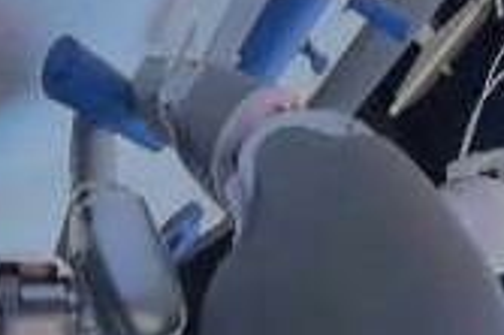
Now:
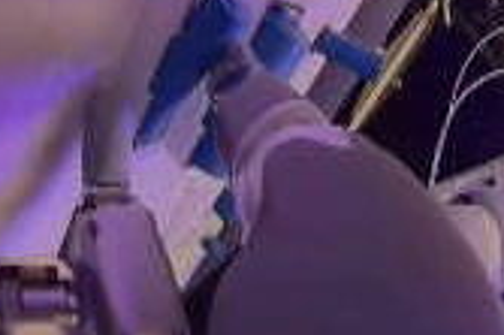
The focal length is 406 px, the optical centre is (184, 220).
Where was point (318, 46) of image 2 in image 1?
[353, 6]
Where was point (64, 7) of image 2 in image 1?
out of view
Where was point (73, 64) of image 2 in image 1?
out of view
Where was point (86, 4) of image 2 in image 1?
out of view
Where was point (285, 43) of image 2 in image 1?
out of view
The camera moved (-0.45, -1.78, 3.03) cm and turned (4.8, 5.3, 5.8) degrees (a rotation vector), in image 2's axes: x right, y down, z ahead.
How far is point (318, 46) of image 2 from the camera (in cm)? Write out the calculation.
Match in image 1: (353, 6)
Lens distortion: too large to triangulate
Estimated depth ≈ 23.9 cm
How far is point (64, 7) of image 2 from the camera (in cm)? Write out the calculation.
Match in image 1: out of view, so can't triangulate
Estimated depth ≈ 9.0 cm
